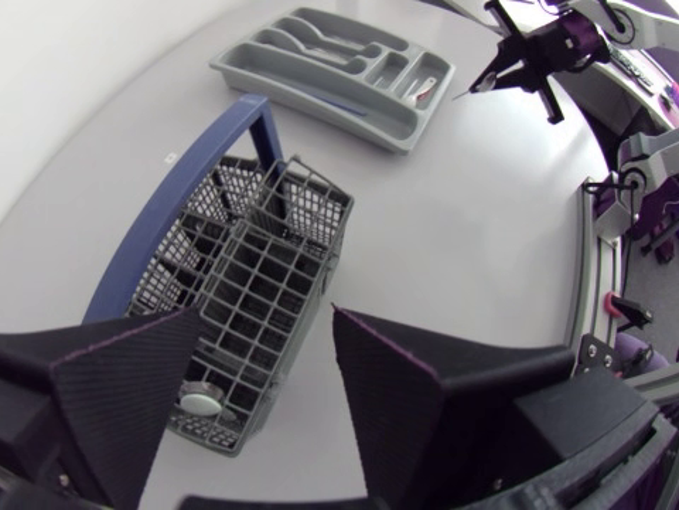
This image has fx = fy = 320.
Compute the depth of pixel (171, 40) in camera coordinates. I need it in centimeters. Somewhere near 54.4 centimeters.
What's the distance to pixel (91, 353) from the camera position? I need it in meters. 0.042 meters from the camera.
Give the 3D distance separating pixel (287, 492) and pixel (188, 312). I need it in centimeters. About 27.7 centimeters apart.
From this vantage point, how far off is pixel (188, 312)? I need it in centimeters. Roughly 9.5 centimeters.
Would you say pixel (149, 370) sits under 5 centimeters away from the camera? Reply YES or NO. NO
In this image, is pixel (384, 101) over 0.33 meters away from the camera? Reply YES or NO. YES
